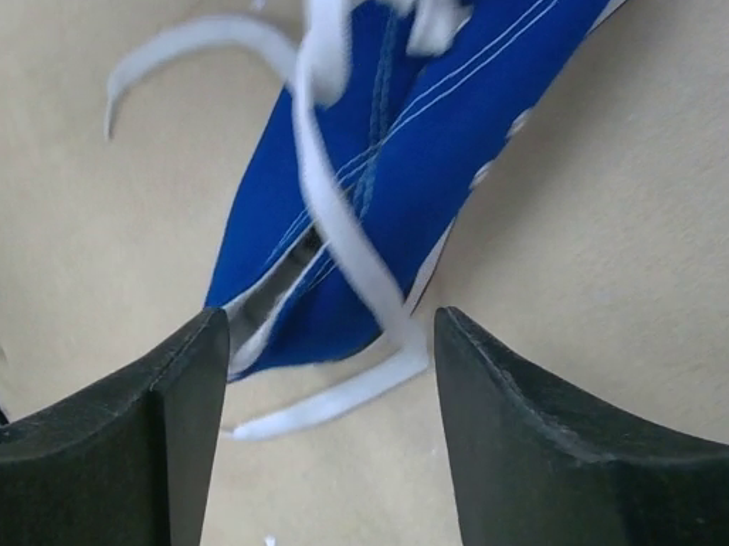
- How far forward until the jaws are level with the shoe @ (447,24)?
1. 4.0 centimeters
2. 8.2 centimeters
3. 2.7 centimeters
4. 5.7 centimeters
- 4
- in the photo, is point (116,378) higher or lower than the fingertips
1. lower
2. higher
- 1
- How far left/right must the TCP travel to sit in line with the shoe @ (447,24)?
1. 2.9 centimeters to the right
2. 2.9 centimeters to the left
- 1
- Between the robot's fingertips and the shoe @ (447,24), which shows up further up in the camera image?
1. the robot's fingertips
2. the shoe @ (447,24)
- 2
